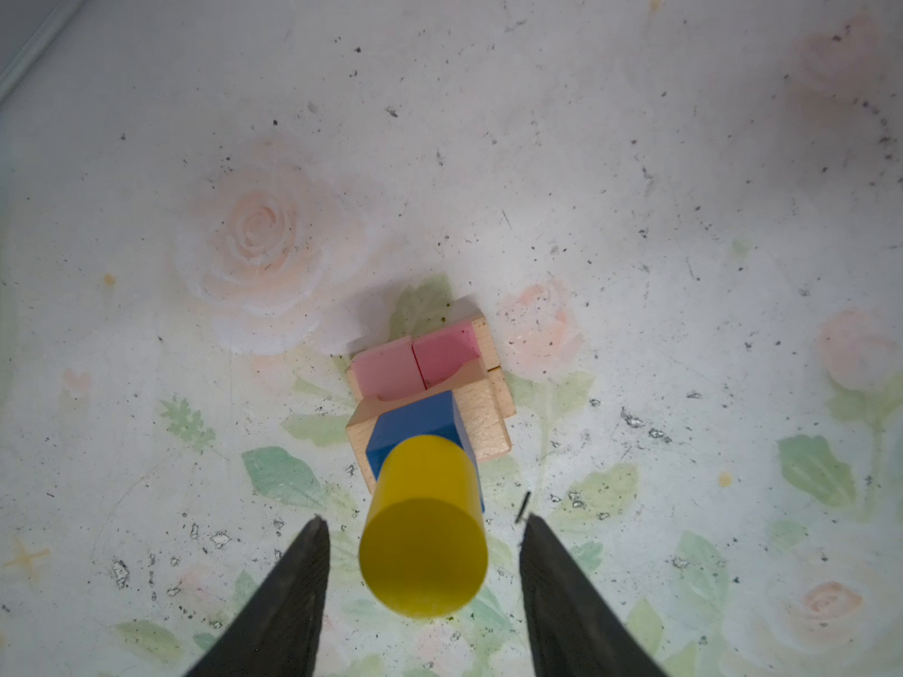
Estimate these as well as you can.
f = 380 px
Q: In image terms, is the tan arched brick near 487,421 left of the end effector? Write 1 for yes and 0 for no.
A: 0
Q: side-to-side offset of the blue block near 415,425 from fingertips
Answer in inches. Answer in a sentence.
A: To be in line with the blue block near 415,425, the fingertips should slide 0.1 inches to the left.
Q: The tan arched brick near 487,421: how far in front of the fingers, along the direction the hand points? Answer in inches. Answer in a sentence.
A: Moving straight along its axis, the tool tip reaches the level of the tan arched brick near 487,421 after 2.1 inches.
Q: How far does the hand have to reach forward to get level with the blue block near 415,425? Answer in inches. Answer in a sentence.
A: The fingertips would come level with the blue block near 415,425 after a forward move of 1.4 inches.
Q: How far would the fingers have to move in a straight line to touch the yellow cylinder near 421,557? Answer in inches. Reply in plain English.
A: Distance from the fingertips to the yellow cylinder near 421,557: 0.3 inches.
